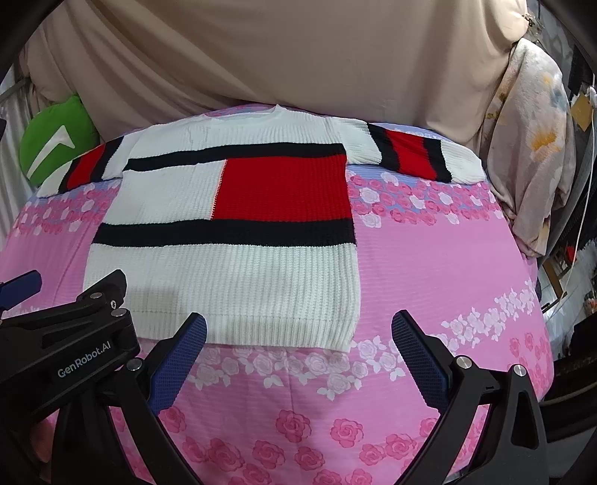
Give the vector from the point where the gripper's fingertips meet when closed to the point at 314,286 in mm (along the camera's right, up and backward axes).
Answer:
(17, -9, -130)

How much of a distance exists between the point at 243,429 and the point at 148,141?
56.1 centimetres

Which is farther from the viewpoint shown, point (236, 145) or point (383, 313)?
point (236, 145)

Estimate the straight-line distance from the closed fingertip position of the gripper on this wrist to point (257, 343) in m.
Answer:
0.119

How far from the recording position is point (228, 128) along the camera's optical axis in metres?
0.427

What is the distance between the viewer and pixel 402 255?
0.996 feet

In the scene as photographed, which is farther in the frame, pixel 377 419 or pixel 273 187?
pixel 273 187

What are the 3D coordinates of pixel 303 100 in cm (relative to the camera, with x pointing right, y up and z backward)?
(1.2, 36.3, -48.5)

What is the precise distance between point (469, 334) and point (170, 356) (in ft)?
1.119

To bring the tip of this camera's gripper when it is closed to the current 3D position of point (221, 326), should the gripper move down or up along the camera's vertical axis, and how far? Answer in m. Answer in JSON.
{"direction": "down", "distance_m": 0.048}

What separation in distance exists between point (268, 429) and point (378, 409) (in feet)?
0.384

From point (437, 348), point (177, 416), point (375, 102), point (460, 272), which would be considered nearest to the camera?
point (437, 348)

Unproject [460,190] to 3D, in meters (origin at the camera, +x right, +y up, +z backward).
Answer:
(0.372, 0.129, -0.418)

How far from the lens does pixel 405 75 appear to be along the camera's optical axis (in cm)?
40.0

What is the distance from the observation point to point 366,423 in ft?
0.588

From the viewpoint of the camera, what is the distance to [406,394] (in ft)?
0.643

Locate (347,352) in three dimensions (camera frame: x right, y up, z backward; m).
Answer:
(0.052, -0.113, -0.222)

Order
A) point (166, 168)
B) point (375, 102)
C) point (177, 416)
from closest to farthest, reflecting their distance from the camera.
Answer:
point (177, 416)
point (166, 168)
point (375, 102)

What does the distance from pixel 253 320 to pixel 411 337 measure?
0.183 metres

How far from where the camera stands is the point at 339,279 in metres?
0.268

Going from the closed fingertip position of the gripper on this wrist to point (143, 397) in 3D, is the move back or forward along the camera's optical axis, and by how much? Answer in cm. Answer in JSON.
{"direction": "back", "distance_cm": 8.5}

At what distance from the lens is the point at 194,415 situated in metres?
0.171

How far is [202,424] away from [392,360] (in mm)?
219

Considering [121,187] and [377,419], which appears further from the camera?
[121,187]

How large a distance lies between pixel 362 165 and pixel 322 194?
0.448 ft

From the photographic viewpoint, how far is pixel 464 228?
0.355 metres

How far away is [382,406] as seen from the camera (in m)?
0.190
